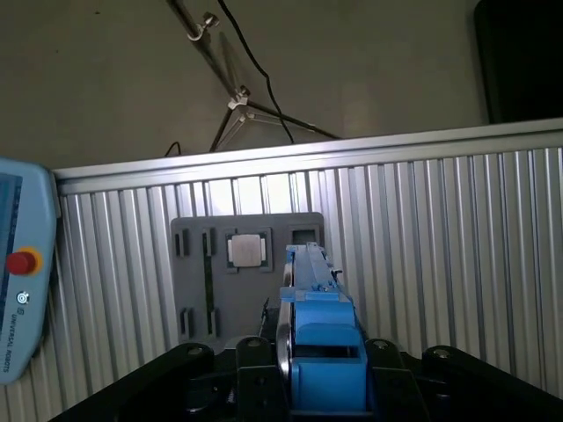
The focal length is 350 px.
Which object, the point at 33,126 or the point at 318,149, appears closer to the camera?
the point at 318,149

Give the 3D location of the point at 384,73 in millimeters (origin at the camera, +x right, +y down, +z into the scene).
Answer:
(363, -499, 1223)

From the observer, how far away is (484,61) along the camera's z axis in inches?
46.97

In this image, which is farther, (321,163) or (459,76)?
(459,76)

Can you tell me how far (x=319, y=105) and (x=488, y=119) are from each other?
1.983 feet

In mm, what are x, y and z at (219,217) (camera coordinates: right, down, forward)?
(-86, 6, 466)

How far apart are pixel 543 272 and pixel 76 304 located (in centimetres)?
64.8

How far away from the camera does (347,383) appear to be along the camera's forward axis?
0.300 ft

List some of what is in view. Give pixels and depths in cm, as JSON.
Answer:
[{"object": "light blue teach pendant", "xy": [22, 273], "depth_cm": 42.3}, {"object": "disk", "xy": [320, 352], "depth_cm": 10.1}]

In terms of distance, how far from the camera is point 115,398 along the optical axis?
7.7 centimetres

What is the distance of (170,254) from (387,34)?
3.777ft

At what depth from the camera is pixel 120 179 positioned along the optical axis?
0.471 meters

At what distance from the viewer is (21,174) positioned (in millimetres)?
432

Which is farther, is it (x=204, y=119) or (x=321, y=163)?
(x=204, y=119)

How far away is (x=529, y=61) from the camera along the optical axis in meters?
1.056

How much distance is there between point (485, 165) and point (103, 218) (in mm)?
526

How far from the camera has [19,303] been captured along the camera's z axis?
44.2cm

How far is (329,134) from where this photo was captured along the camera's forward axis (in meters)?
1.232
